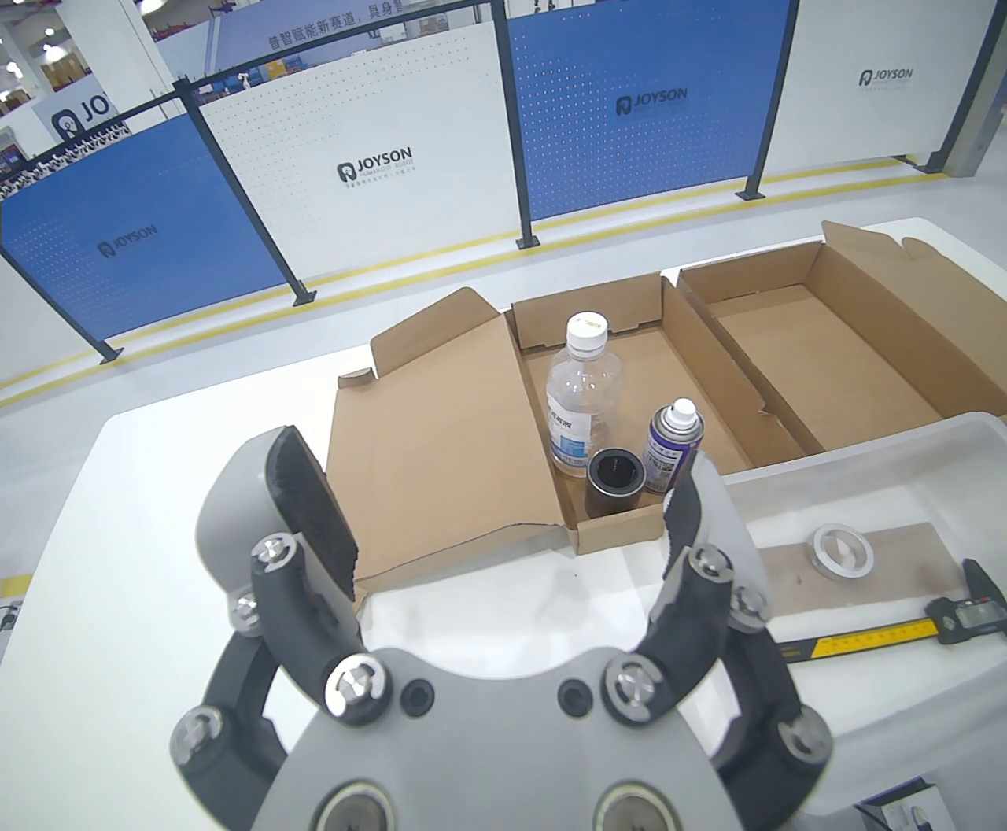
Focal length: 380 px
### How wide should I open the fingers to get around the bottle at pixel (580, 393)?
approximately 2.3in

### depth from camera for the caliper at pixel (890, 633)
approximately 10.7in

